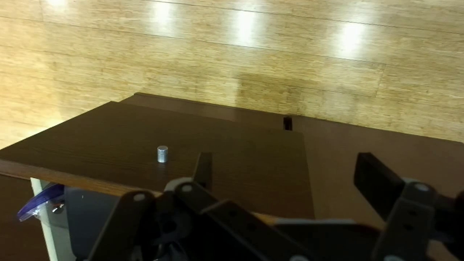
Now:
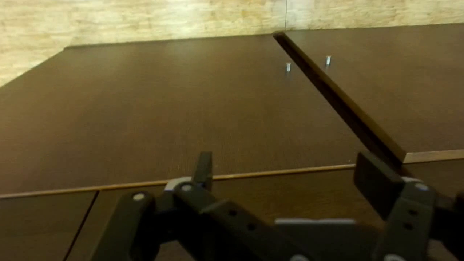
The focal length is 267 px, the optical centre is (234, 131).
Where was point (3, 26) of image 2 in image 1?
[101, 71]
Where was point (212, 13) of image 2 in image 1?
[242, 91]
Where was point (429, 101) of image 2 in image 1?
[347, 201]
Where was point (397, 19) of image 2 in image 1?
[392, 126]
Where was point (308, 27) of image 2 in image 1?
[315, 116]
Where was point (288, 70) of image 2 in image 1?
hidden
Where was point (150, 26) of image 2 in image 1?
[195, 91]
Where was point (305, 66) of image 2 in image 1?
hidden
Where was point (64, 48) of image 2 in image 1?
[135, 93]
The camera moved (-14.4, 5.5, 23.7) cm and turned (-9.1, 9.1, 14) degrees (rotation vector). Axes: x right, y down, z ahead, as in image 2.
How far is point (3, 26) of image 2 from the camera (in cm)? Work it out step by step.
In image 1: (101, 71)
Lens distortion: small
With the camera's turn undone = (101, 71) rotated by (9.1, -9.1, -14) degrees = (18, 61)
Shift in y = 61 - 26 = 35 px
Pixels from centre = 61 - 131 = -70 px
Depth = (focal length × move down - pixels from centre × move ahead) / shift = (267 × 5.5 - (-70) × 23.7) / 35 = (1468.5 - (-1659)) / 35 = 3127.5 / 35 = 89.4 cm
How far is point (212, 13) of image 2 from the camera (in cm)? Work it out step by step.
In image 1: (242, 91)
Lens distortion: small
With the camera's turn undone = (242, 91) rotated by (9.1, -9.1, -14) degrees = (183, 50)
Shift in y = 50 - 13 = 37 px
Pixels from centre = 50 - 131 = -81 px
Depth = (focal length × move down - pixels from centre × move ahead) / shift = (267 × 5.5 - (-81) × 23.7) / 37 = (1468.5 - (-1919.7)) / 37 = 3388.2 / 37 = 91.6 cm
